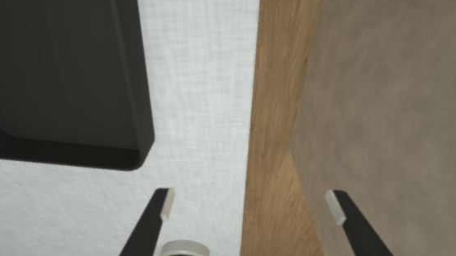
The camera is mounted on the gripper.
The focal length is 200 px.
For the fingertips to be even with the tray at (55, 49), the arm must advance 9 cm.
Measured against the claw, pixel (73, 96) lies left.
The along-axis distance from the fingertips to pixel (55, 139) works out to 10 cm.
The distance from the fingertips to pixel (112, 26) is 15 cm.
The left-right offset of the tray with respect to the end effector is 15 cm left.
